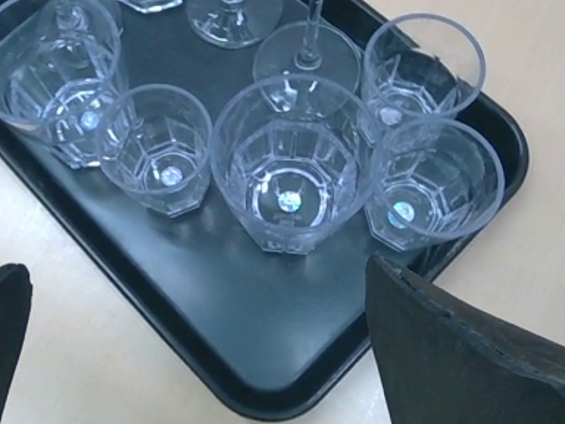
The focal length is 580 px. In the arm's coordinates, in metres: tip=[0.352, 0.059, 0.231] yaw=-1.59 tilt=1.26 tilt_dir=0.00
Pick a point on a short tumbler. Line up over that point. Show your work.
Short tumbler: at (290, 161)
Spot straight below the gripper: (231, 362)
Error right in the image ≈ 0.040 m
Error up in the image ≈ 0.123 m
Image right, in the arm's axes = (cos(yaw), sin(yaw)) = (cos(-1.59), sin(-1.59)) = (-0.019, -1.000)
Image up, in the arm's axes = (-sin(yaw), cos(yaw)) = (1.000, -0.019)
Move = error right * image right + error up * image up = 0.040 * (-0.019, -1.000) + 0.123 * (1.000, -0.019) = (0.122, -0.042) m
Target = tip + move = (0.352, 0.059) + (0.122, -0.042) = (0.474, 0.017) m
Distance to move = sqrt(0.122^2 + (-0.042)^2) = 0.129 m
Lined up before the move (within 0.02 m)? 0.129 >= 0.02, so no
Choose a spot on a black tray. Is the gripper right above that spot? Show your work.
Black tray: at (269, 327)
Spot straight below the gripper: (231, 362)
Error right in the image ≈ 0.023 m
Error up in the image ≈ 0.019 m
Image right, in the arm's axes = (cos(yaw), sin(yaw)) = (cos(-1.59), sin(-1.59)) = (-0.019, -1.000)
Image up, in the arm's axes = (-sin(yaw), cos(yaw)) = (1.000, -0.019)
Move = error right * image right + error up * image up = 0.023 * (-0.019, -1.000) + 0.019 * (1.000, -0.019) = (0.019, -0.023) m
Target = tip + move = (0.352, 0.059) + (0.019, -0.023) = (0.371, 0.036) m
Distance to move = sqrt(0.019^2 + (-0.023)^2) = 0.030 m
Lined up (within 0.02 m)? 0.030 >= 0.02, so no
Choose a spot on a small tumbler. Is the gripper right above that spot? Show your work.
Small tumbler: at (437, 193)
Spot straight below the gripper: (231, 362)
Error right in the image ≈ 0.126 m
Error up in the image ≈ 0.093 m
Image right, in the arm's axes = (cos(yaw), sin(yaw)) = (cos(-1.59), sin(-1.59)) = (-0.019, -1.000)
Image up, in the arm's axes = (-sin(yaw), cos(yaw)) = (1.000, -0.019)
Move = error right * image right + error up * image up = 0.126 * (-0.019, -1.000) + 0.093 * (1.000, -0.019) = (0.091, -0.128) m
Target = tip + move = (0.352, 0.059) + (0.091, -0.128) = (0.443, -0.069) m
Distance to move = sqrt(0.091^2 + (-0.128)^2) = 0.157 m
Lined up (within 0.02 m)? 0.157 >= 0.02, so no
